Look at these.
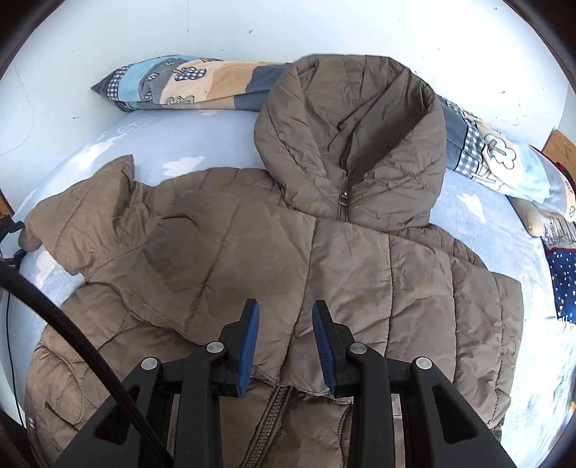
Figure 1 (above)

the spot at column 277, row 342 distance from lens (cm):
15.1
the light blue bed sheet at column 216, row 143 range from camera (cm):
39.8
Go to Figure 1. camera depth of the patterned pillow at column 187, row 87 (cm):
46.6
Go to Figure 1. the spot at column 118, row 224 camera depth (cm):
19.3
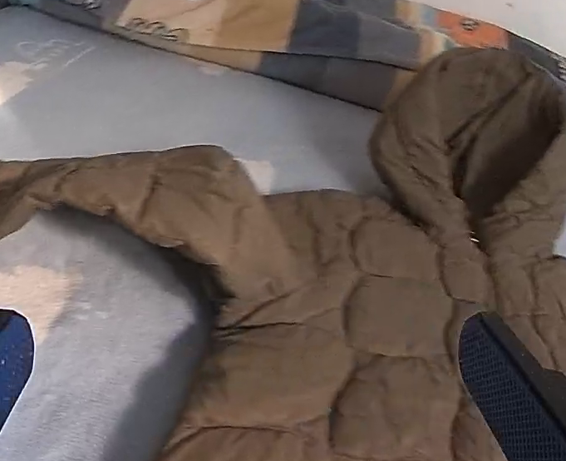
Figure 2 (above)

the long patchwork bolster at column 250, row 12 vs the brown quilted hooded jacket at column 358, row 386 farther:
long patchwork bolster
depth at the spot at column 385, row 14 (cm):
103.8
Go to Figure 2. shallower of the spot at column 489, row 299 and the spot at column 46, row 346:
spot at column 46, row 346
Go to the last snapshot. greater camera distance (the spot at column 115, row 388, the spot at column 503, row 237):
spot at column 503, row 237
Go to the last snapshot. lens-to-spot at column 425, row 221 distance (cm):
55.5
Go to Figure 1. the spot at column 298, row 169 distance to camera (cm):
25.7
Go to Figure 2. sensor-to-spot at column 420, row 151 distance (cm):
57.6
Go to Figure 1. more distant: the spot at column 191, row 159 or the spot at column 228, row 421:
spot at column 191, row 159
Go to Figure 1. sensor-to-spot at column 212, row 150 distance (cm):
38.0
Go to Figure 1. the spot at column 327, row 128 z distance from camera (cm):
31.5
